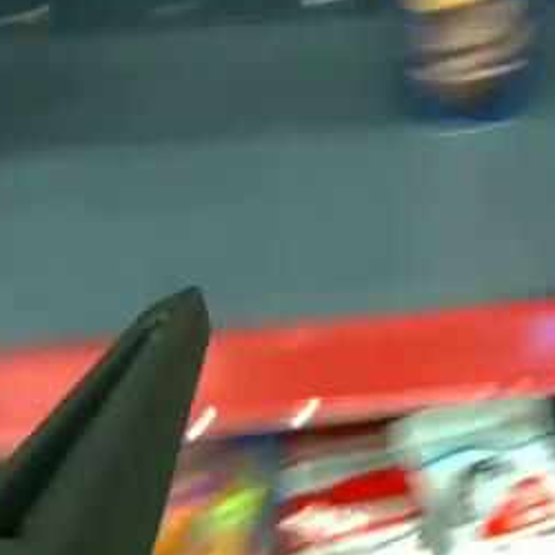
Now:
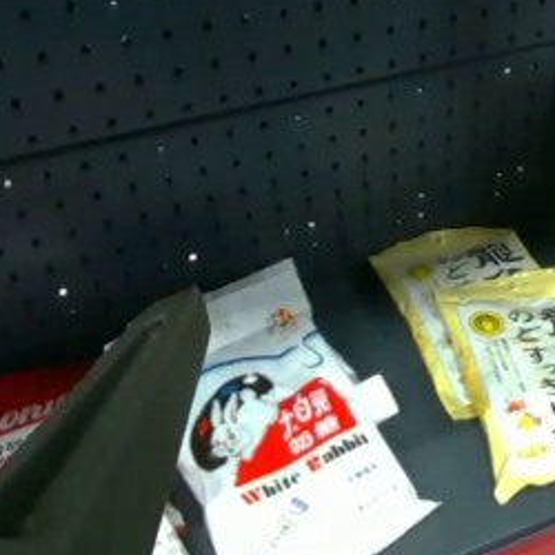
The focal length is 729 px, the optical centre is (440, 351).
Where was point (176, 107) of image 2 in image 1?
hidden
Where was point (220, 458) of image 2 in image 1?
[465, 519]
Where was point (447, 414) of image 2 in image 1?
out of view
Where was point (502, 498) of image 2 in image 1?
out of view
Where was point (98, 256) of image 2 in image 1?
hidden
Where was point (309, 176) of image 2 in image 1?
hidden
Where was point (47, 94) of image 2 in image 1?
hidden
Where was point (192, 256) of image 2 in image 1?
hidden
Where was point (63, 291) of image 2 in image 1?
hidden
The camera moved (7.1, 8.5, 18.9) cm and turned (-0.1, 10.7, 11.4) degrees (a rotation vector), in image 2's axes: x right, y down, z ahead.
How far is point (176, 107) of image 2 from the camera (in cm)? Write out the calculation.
Same point in image 1: hidden, so can't triangulate
Depth by eye ≈ 48.6 cm
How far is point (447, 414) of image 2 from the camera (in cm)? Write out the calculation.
Same point in image 1: out of view, so can't triangulate
Depth by eye ≈ 53.0 cm
